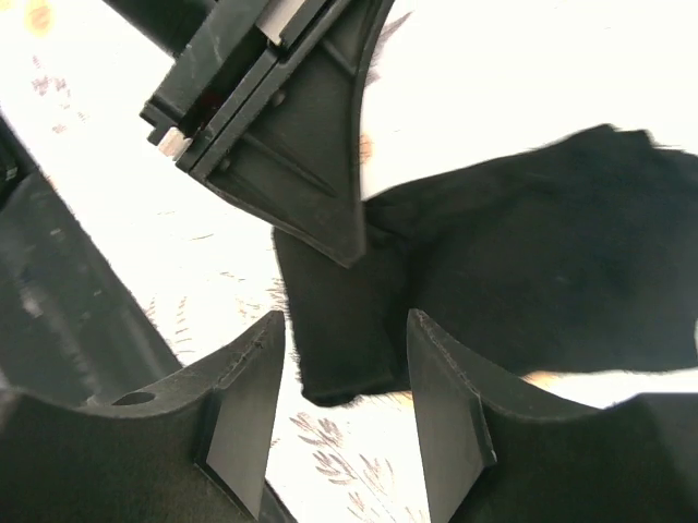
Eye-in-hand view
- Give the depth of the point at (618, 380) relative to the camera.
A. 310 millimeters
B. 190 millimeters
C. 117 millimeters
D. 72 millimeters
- B
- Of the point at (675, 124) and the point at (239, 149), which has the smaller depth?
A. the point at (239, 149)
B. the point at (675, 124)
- A
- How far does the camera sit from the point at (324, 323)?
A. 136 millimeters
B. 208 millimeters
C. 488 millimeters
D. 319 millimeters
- B
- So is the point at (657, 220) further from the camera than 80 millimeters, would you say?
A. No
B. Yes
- B
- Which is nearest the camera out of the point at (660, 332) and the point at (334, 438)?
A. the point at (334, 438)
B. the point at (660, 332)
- B
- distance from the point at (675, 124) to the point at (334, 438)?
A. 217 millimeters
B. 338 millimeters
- A
